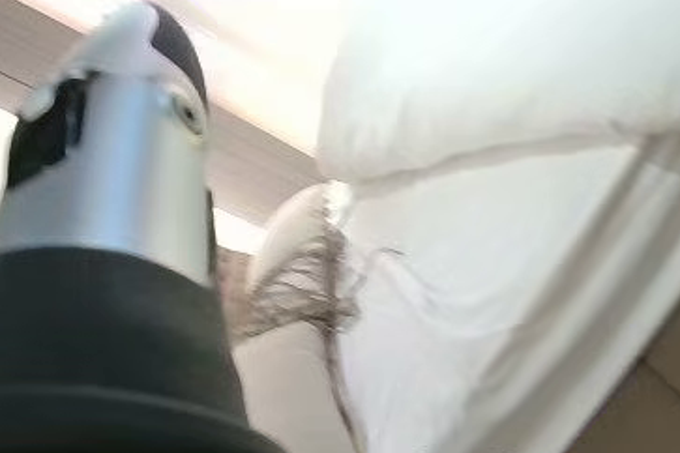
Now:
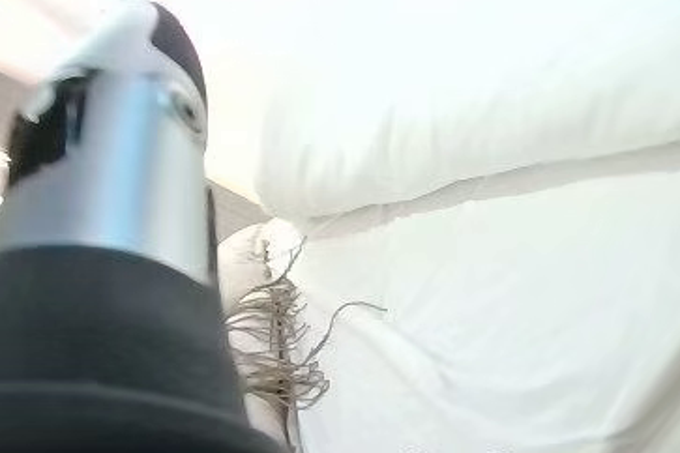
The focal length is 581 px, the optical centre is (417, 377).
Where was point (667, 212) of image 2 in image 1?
[563, 183]
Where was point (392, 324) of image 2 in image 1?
[406, 265]
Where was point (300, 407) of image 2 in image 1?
[339, 331]
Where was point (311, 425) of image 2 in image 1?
[347, 346]
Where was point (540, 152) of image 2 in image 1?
[496, 136]
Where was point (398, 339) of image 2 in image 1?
[407, 277]
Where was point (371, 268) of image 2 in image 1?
[397, 221]
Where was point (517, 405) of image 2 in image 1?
[468, 318]
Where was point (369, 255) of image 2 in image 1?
[397, 210]
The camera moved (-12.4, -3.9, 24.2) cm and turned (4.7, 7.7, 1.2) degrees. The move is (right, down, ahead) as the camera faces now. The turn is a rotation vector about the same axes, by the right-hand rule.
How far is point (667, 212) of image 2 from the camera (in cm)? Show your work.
In image 1: (563, 183)
Lens distortion: small
With the camera's turn undone = (563, 183) rotated by (-4.7, -7.7, -1.2) degrees = (476, 237)
Disparity in x = 476 - 667 = -191 px
Pixels from centre = 476 - 417 = 59 px
Depth = (focal length * move right - pixels from centre * move ahead) / disparity = (581 * (-12.4) - 59 * 24.2) / (-191) = (-7204.4 - 1427.8) / (-191) = -8632.2 / (-191) = 45.2 cm
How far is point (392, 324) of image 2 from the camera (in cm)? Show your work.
In image 1: (406, 265)
Lens distortion: small
With the camera's turn undone = (406, 265) rotated by (-4.7, -7.7, -1.2) degrees = (326, 314)
Disparity in x = 326 - 392 = -66 px
Pixels from centre = 326 - 417 = -91 px
Depth = (focal length * move right - pixels from centre * move ahead) / disparity = (581 * (-12.4) - (-91) * 24.2) / (-66) = (-7204.4 - (-2202.2)) / (-66) = -5002.2 / (-66) = 75.8 cm
